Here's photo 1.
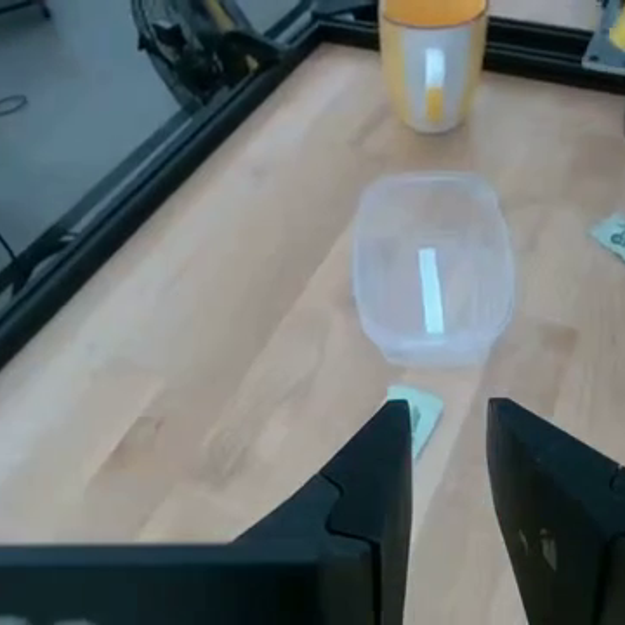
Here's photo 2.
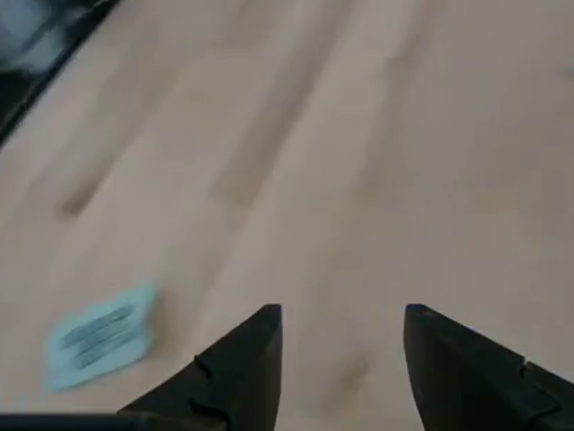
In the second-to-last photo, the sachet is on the right.
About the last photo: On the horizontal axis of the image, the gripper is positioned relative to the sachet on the right.
